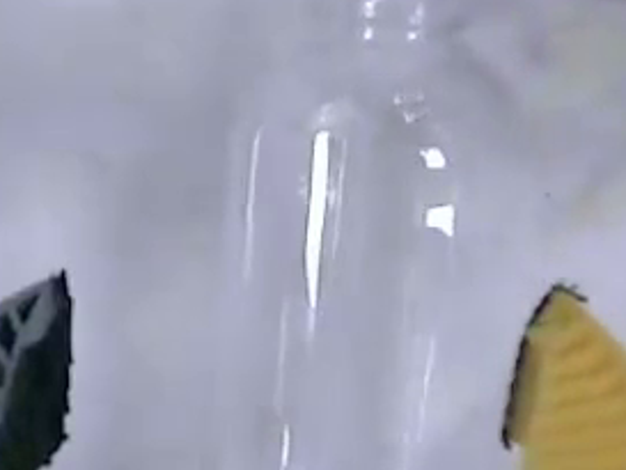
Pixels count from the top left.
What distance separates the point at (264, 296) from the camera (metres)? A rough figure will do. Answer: 0.17 metres
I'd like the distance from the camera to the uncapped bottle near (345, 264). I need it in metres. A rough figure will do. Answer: 0.17 metres
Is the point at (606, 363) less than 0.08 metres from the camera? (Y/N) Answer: N
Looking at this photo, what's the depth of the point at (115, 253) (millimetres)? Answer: 165 millimetres
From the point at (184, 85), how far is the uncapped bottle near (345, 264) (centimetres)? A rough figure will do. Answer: 4 centimetres
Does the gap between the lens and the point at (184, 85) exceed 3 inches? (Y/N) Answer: Y
